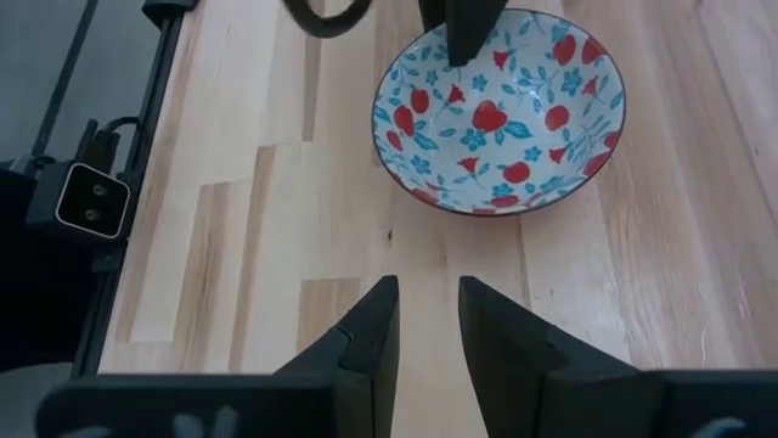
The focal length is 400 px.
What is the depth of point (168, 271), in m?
0.271
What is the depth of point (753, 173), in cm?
20.6
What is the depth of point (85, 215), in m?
0.259
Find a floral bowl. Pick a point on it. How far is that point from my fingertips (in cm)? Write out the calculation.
Where the fingertips would meet: pixel (428, 288), depth ≈ 10.9 cm
Floral bowl: pixel (499, 128), depth ≈ 23.5 cm
Forward = object depth - fingertip depth = 23.5 - 10.9 = 12.6 cm
Right of the fingertips ≈ 5.5 cm
Down from the fingertips ≈ -7.4 cm
Total distance = √(forward² + right² + down²) = √(12.6² + 5.5² + (-7.4)²) = 15.6 cm
